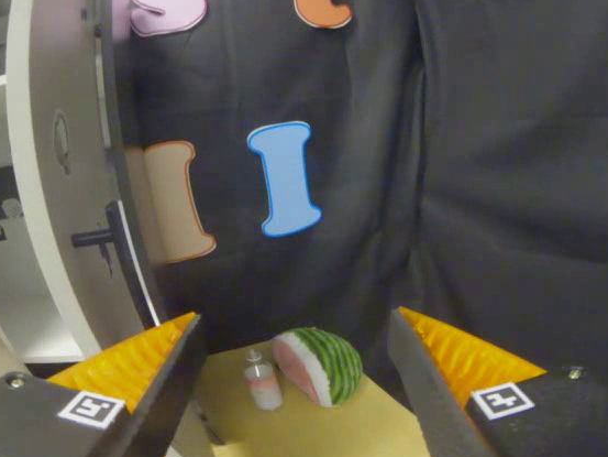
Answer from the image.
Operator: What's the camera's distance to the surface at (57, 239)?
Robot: around 5.5 inches
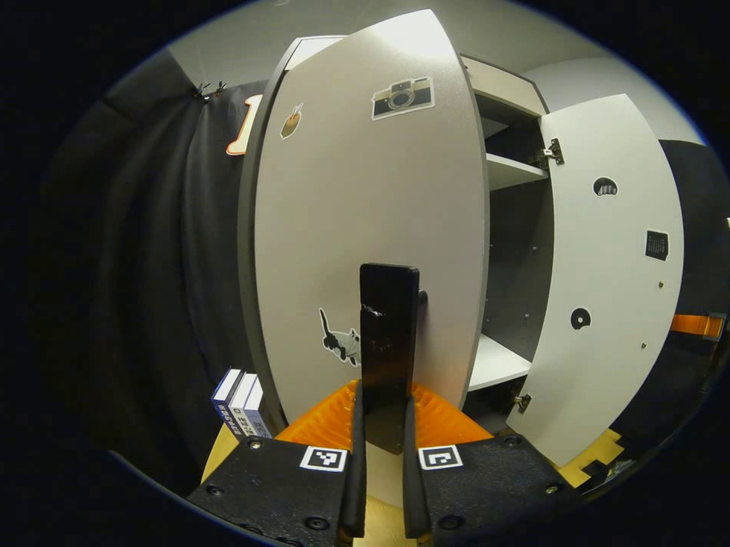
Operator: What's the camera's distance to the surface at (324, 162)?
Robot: around 5.9 inches
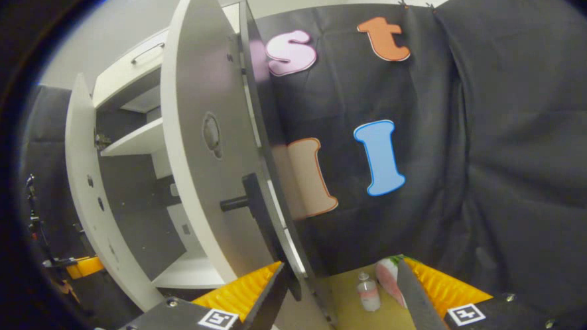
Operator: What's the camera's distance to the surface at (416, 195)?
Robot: around 22.4 inches
